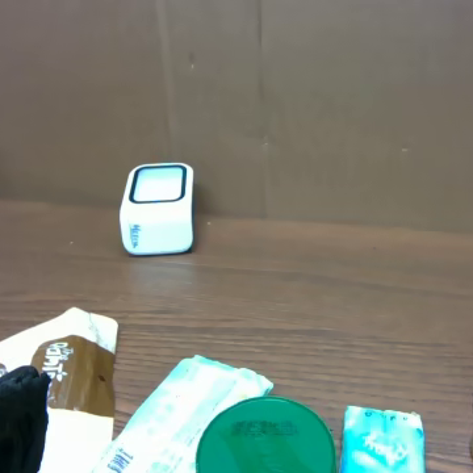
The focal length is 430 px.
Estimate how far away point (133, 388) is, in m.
0.342
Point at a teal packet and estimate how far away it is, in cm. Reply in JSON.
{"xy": [382, 432], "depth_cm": 26.9}
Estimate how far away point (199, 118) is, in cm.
61.5
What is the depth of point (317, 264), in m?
0.520
